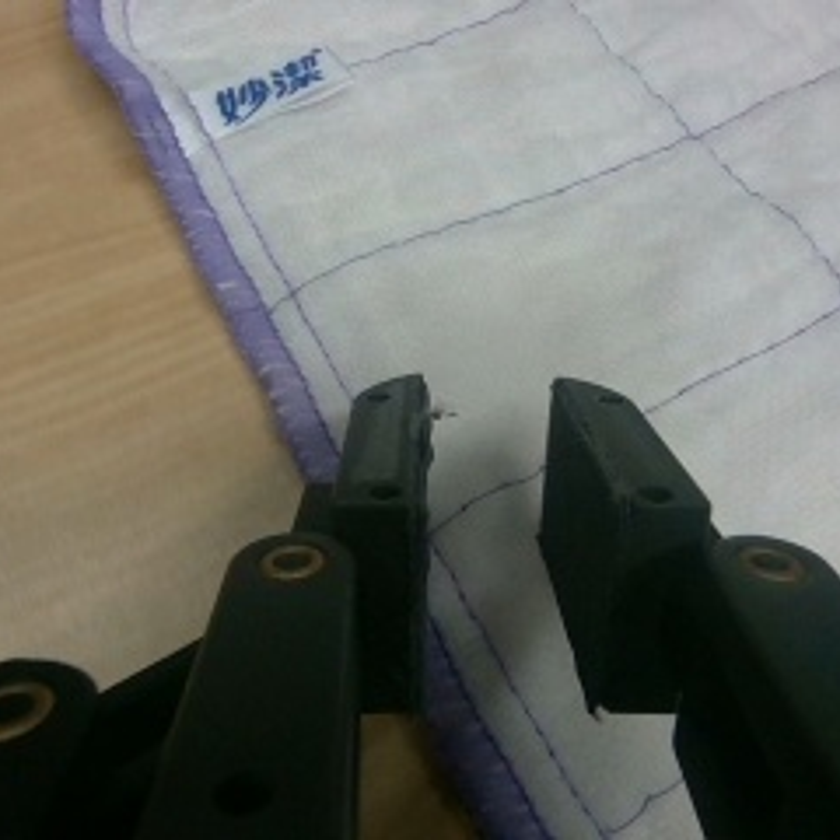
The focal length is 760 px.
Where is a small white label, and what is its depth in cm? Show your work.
Location: (309, 78)
Edges: (200, 117), (342, 66)
Size in pixels = √((342 − 200)² + (117 − 66)²) = 151 px
Actual size ≈ 3.1 cm
Distance = focal length × actual size ÷ size in pixels = 760 × 3.1 ÷ 151 = 15.6 cm
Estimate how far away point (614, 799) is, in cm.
8.3
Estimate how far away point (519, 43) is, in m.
0.16
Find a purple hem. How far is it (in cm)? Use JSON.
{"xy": [484, 778], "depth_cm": 9.3}
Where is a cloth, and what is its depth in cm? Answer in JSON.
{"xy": [778, 215], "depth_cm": 14.3}
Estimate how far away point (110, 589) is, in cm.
10.4
